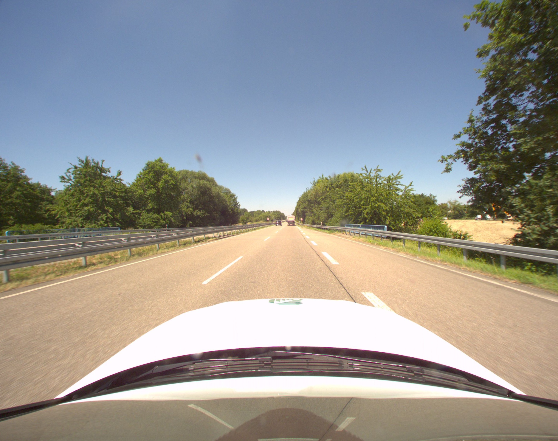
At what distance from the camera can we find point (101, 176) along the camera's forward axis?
3105 centimetres

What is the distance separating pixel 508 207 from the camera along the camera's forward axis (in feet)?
29.8

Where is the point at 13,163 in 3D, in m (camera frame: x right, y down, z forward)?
(-45.66, -9.34, 35.42)

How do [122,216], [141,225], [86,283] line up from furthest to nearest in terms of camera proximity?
[141,225], [122,216], [86,283]

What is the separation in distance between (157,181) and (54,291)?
37495mm

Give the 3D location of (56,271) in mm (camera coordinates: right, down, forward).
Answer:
(-6925, 1590, 6388)

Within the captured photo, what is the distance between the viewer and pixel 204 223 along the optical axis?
2160 inches

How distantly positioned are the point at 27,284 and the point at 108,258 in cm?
360

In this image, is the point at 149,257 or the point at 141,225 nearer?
the point at 149,257

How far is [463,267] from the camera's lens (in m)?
6.79

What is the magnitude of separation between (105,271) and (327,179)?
36.2 m

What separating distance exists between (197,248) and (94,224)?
2549cm

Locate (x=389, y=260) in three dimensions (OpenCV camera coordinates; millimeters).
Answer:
(4179, 1610, 8195)

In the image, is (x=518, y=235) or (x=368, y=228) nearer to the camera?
(x=518, y=235)

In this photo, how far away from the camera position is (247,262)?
25.7 ft

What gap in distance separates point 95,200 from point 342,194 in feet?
112

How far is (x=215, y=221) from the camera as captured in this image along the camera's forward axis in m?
60.2

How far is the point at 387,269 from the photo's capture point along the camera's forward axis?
6.70m

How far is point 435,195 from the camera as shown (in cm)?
3043

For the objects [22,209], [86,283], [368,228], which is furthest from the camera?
[22,209]

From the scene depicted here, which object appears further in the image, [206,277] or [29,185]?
[29,185]

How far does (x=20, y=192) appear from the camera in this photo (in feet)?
105

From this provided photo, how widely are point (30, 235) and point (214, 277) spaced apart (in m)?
22.5
